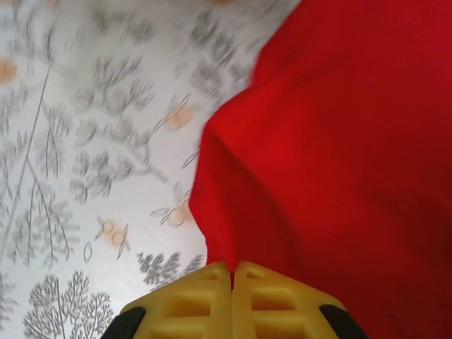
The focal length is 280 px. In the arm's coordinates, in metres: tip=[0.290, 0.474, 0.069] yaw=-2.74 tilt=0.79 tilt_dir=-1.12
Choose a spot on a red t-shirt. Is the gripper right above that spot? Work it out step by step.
Red t-shirt: pixel (340, 155)
Where the gripper would land: (235, 272)
Offset right in the image ≈ 0.058 m
Offset up in the image ≈ 0.058 m
Image right, in the arm's axes = (cos(yaw), sin(yaw)) = (cos(-2.74), sin(-2.74)) = (-0.920, -0.391)
Image up, in the arm's axes = (-sin(yaw), cos(yaw)) = (0.391, -0.920)
Move = offset right × image right + offset up × image up = 0.058 × (-0.920, -0.391) + 0.058 × (0.391, -0.920) = (-0.031, -0.076) m
Target = tip + move = (0.290, 0.474) + (-0.031, -0.076) = (0.259, 0.398) m
Distance to move = √((-0.031)² + (-0.076)²) = 0.082 m
Lined up (within 0.02 m)? 0.082 ≥ 0.02, so no
